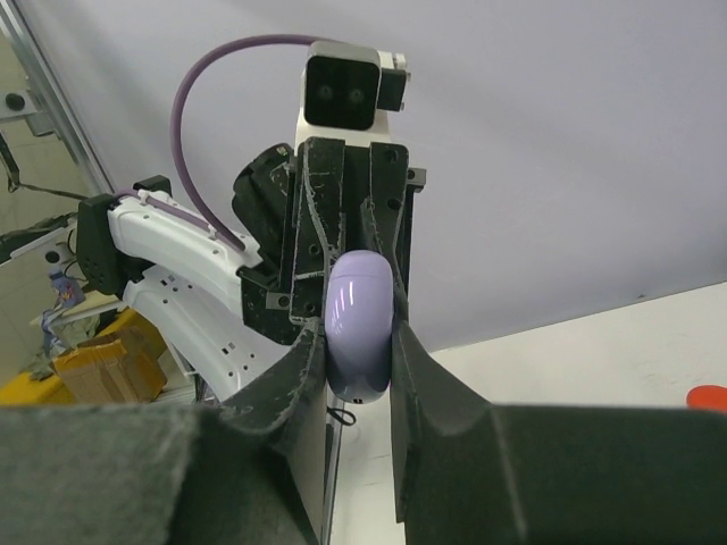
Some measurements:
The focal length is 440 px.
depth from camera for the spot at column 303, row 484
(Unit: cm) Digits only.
8.4
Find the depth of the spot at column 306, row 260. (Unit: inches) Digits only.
8.8
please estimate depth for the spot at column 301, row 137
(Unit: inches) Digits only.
10.2
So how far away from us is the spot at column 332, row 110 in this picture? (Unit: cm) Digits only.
25.7
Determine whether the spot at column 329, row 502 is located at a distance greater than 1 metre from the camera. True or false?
false
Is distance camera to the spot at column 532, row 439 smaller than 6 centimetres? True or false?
true
